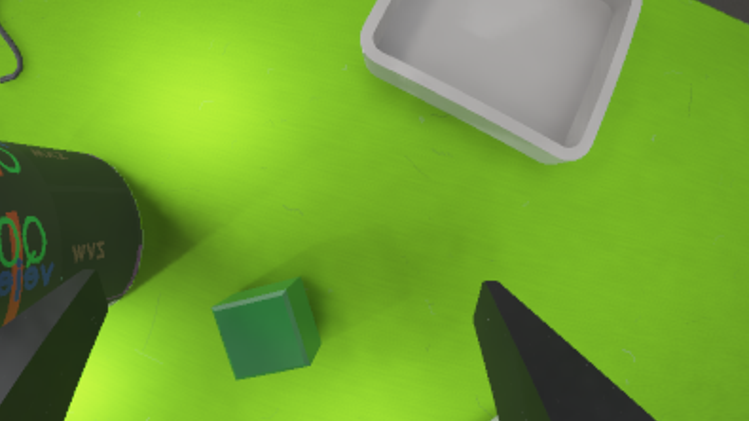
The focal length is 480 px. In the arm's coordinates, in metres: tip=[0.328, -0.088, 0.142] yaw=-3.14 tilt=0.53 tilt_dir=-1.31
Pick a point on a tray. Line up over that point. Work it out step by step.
Tray: pixel (503, 27)
Where the gripper would land: (321, 265)
Gap right in the image: about 0.072 m
Gap up in the image: about 0.095 m
Image right, in the arm's axes = (cos(yaw), sin(yaw)) = (cos(-3.14), sin(-3.14)) = (-1.000, -0.002)
Image up, in the arm's axes = (-sin(yaw), cos(yaw)) = (0.002, -1.000)
Move = gap right * image right + gap up * image up = 0.072 * (-1.000, -0.002) + 0.095 * (0.002, -1.000) = (-0.072, -0.095) m
Goal = tip + move = (0.328, -0.088) + (-0.072, -0.095) = (0.256, -0.183) m
Length of the move = sqrt((-0.072)^2 + (-0.095)^2) = 0.119 m
Lined up already (within 0.02 m)? 0.119 >= 0.02, so no
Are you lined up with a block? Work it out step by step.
Block: pixel (268, 329)
Where the gripper would land: (321, 265)
Gap right in the image: about -0.014 m
Gap up in the image: about -0.018 m
Image right, in the arm's axes = (cos(yaw), sin(yaw)) = (cos(-3.14), sin(-3.14)) = (-1.000, -0.002)
Image up, in the arm's axes = (-sin(yaw), cos(yaw)) = (0.002, -1.000)
Move = gap right * image right + gap up * image up = -0.014 * (-1.000, -0.002) + (-0.018) * (0.002, -1.000) = (0.014, 0.018) m
Goal = tip + move = (0.328, -0.088) + (0.014, 0.018) = (0.342, -0.070) m
Length of the move = sqrt(0.014^2 + 0.018^2) = 0.023 m
Lined up (within 0.02 m)? 0.023 >= 0.02, so no
